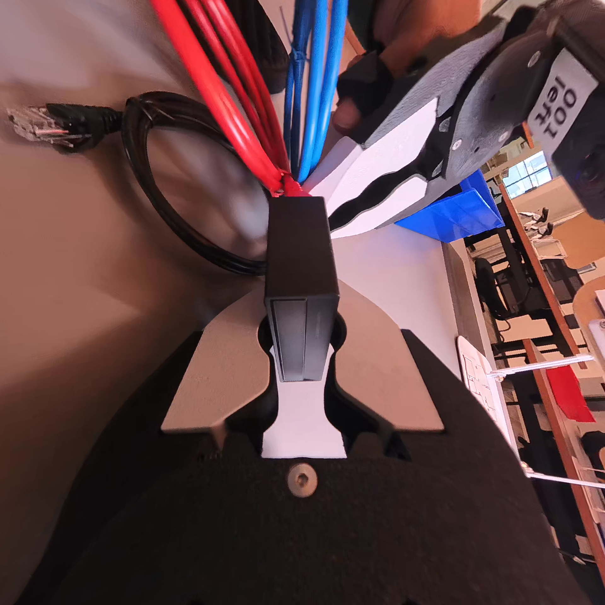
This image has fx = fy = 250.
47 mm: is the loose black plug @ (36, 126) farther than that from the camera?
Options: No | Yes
Yes
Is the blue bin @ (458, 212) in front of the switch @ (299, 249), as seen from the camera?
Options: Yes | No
No
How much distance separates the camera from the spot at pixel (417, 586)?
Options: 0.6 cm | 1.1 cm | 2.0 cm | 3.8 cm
3.8 cm
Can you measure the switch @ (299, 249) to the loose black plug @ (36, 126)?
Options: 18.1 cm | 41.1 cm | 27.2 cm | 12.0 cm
12.0 cm
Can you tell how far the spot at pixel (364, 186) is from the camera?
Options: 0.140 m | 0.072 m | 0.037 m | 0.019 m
0.140 m
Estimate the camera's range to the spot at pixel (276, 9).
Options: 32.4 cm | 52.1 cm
32.4 cm
